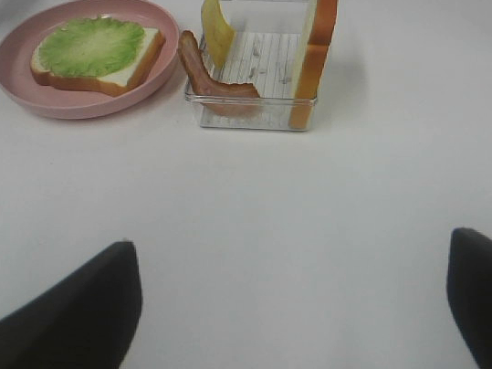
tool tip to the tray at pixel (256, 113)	13.6 in
